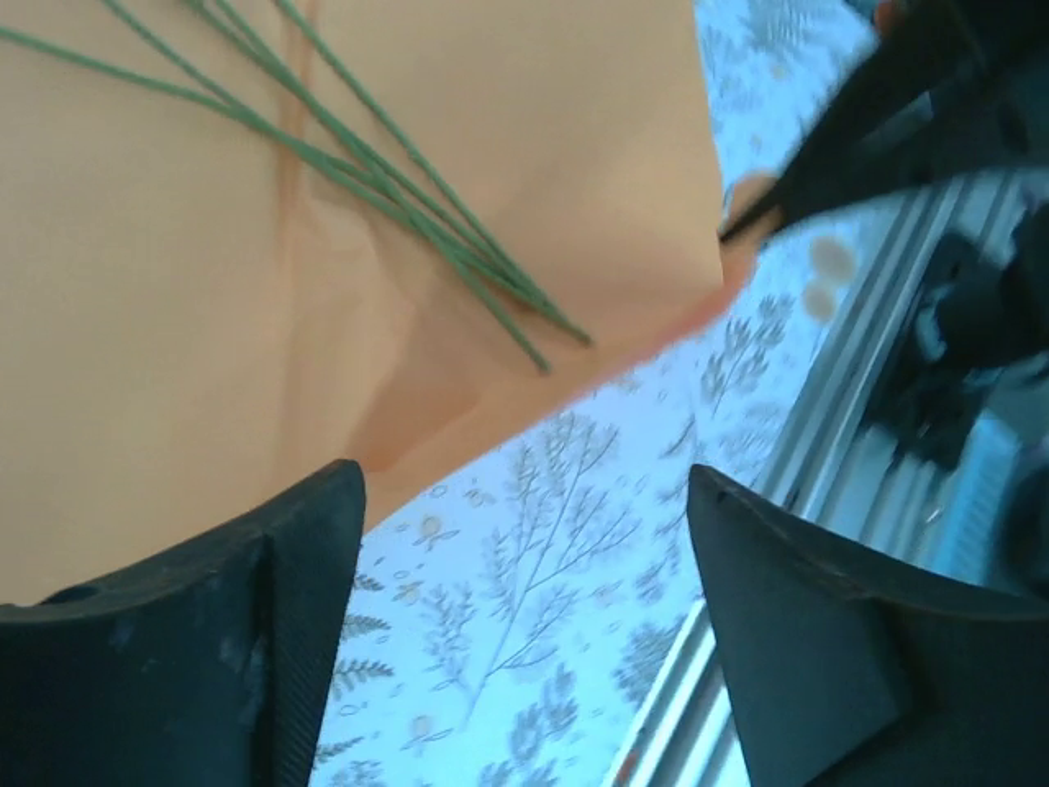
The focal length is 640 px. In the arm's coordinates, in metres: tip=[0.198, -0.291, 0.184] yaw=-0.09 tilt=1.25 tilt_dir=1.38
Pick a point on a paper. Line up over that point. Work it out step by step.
Paper: at (197, 295)
Where the gripper would land: (427, 559)
Offset right in the picture ~ -0.122 m
Offset up in the picture ~ 0.121 m
Picture right, in the arm's axes = (cos(yaw), sin(yaw)) = (cos(-0.09), sin(-0.09)) = (0.996, -0.090)
Picture up, in the arm's axes = (-sin(yaw), cos(yaw)) = (0.090, 0.996)
Move = offset right * picture right + offset up * picture up = -0.122 * (0.996, -0.090) + 0.121 * (0.090, 0.996) = (-0.111, 0.131) m
Target = tip + move = (0.198, -0.291) + (-0.111, 0.131) = (0.087, -0.160) m
Distance to move = sqrt((-0.111)**2 + 0.131**2) = 0.172 m
Already lined up (within 0.02 m)? 0.172 >= 0.02, so no
